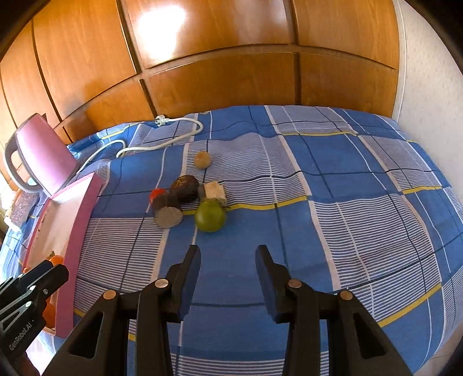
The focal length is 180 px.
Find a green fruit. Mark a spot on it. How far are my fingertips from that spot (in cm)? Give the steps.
Where the fingertips would meet: at (229, 251), depth ~ 12.9 cm
Green fruit: at (209, 216), depth ~ 17.7 cm
Ahead = object depth - fingertip depth = 17.7 - 12.9 = 4.8 cm
Right of the fingertips ~ -1.9 cm
Down from the fingertips ~ -2.2 cm
Total distance = sqrt(ahead**2 + right**2 + down**2) = sqrt(4.8**2 + (-1.9)**2 + (-2.2)**2) = 5.6 cm
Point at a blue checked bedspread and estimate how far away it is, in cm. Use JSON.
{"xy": [346, 201], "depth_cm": 18.3}
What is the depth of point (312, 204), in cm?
18.5
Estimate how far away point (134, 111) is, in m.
0.406
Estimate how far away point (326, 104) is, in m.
0.384
